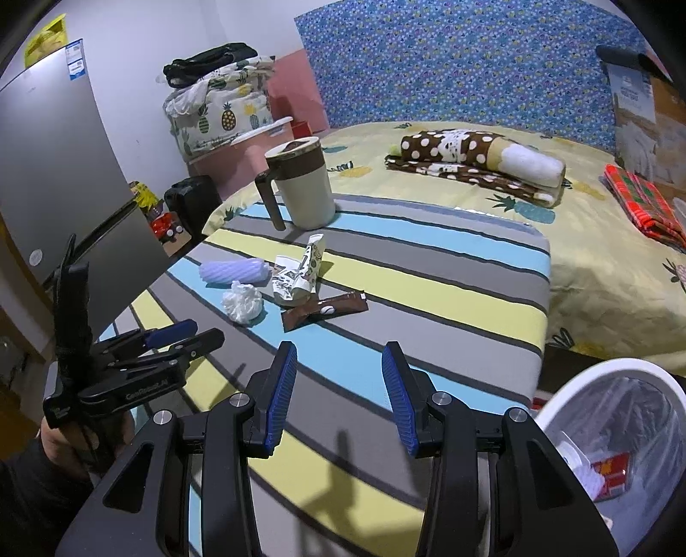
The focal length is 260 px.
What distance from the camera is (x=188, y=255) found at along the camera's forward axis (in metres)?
0.476

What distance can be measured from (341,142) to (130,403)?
124.9cm

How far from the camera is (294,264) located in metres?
0.333

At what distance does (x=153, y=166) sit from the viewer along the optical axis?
3.569 ft

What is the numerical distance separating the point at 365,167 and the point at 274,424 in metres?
0.829

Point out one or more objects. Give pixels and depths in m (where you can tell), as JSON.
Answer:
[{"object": "white bin", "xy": [618, 437]}, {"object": "wrapper", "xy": [326, 311], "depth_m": 0.265}, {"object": "spotted roll", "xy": [472, 150], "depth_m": 0.538}, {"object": "grey fridge", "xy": [56, 180]}, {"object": "bed", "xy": [600, 266]}]

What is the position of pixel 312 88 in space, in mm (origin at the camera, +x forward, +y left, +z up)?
(1264, 136, 1184)

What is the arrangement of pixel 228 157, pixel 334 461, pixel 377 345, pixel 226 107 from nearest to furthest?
pixel 334 461
pixel 377 345
pixel 226 107
pixel 228 157

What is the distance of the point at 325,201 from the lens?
39.8 cm

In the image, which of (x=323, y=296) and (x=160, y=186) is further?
(x=160, y=186)

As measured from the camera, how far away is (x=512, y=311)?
215 millimetres

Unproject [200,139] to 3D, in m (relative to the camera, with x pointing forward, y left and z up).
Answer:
(0.973, 0.622, 0.676)

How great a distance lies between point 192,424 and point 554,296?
53.2 centimetres

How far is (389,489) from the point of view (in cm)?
13.9

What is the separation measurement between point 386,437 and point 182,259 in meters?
0.485

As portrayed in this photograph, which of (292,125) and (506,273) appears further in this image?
(292,125)

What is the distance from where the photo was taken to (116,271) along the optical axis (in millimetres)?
688

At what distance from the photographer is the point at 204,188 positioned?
1082mm
